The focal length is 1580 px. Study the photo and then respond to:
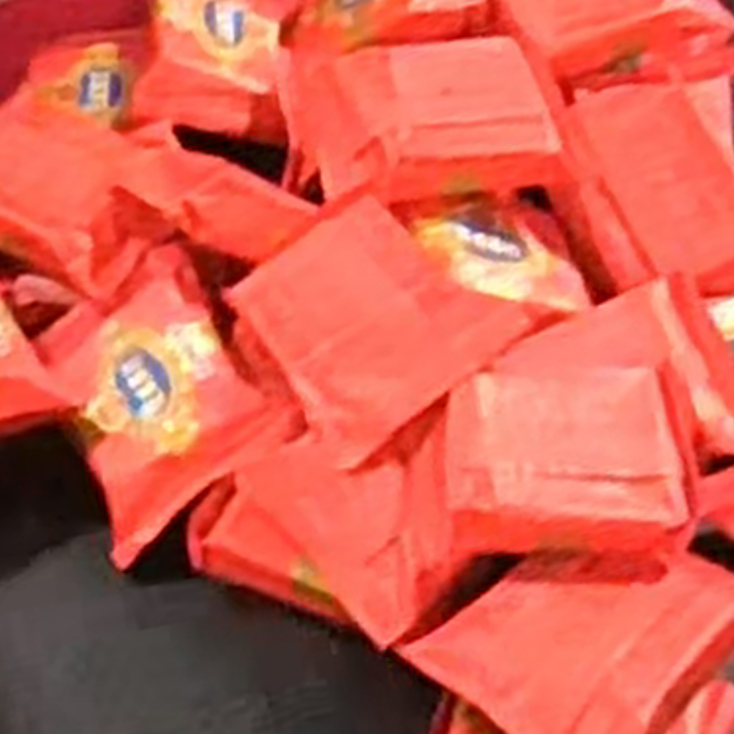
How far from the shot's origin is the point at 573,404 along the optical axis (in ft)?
1.50

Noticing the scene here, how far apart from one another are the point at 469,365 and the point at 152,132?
0.19 meters

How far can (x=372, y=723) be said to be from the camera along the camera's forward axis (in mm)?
458

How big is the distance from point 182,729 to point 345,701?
4.9 cm

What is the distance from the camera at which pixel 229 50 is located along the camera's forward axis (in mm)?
604

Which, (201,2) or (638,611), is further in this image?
(201,2)

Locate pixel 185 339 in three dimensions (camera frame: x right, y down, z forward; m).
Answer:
(-0.057, -0.009, 0.498)

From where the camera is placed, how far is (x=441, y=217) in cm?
52.5

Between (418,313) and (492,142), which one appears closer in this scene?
(418,313)

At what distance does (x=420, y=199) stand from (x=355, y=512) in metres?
0.12

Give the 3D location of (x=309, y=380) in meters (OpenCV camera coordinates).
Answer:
(-0.017, 0.004, 0.462)

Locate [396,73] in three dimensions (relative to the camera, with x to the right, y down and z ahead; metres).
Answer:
(0.010, -0.101, 0.544)

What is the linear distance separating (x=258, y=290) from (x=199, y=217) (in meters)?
0.03

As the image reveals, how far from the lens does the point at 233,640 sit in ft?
1.56

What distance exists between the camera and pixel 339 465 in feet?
1.50

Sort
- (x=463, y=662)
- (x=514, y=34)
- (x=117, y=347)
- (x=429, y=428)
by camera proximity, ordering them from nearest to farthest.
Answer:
1. (x=463, y=662)
2. (x=429, y=428)
3. (x=117, y=347)
4. (x=514, y=34)

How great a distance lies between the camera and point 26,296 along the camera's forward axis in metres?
0.54

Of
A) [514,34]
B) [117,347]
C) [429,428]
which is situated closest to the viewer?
[429,428]

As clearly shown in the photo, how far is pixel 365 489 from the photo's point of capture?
45.7cm

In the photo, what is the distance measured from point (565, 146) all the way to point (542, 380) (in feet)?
0.36

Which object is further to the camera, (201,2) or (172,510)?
(201,2)

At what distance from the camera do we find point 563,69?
0.56m

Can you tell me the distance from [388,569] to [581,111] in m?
0.19
